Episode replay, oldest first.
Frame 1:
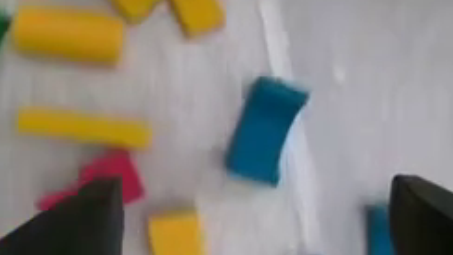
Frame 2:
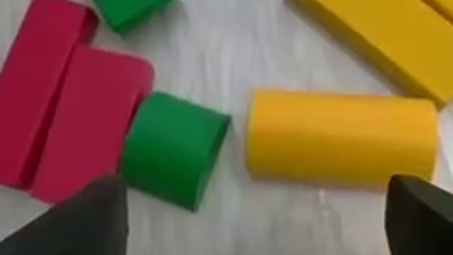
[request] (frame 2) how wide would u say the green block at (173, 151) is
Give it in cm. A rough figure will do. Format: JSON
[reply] {"estimate_cm": 3}
